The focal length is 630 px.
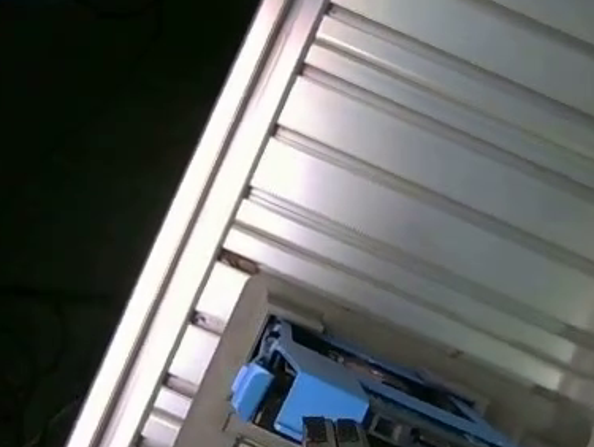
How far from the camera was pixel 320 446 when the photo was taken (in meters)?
0.141

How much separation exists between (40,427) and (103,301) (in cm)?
27.0

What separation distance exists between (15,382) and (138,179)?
455 mm

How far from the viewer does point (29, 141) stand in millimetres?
1187

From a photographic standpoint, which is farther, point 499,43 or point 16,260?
point 16,260

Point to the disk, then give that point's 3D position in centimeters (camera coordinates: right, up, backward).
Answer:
(420, 417), at (4.6, -7.2, -23.3)

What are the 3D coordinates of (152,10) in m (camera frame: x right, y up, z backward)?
(-0.278, 0.411, -1.193)

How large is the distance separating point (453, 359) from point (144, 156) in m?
0.932

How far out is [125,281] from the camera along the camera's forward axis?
46.96 inches

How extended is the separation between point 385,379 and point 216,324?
11.2 centimetres

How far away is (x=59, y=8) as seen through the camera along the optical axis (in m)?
1.189

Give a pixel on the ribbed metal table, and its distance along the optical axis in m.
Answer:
[547, 103], 0.372 m

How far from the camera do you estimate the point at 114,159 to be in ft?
3.907

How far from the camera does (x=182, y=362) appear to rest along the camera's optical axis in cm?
36.7

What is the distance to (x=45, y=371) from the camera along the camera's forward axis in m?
1.197

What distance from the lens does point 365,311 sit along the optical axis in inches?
14.56

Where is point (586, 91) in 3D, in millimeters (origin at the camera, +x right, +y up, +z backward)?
(173, 79, -372)

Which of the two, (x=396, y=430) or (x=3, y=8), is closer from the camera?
(x=396, y=430)

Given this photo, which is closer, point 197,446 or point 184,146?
point 197,446
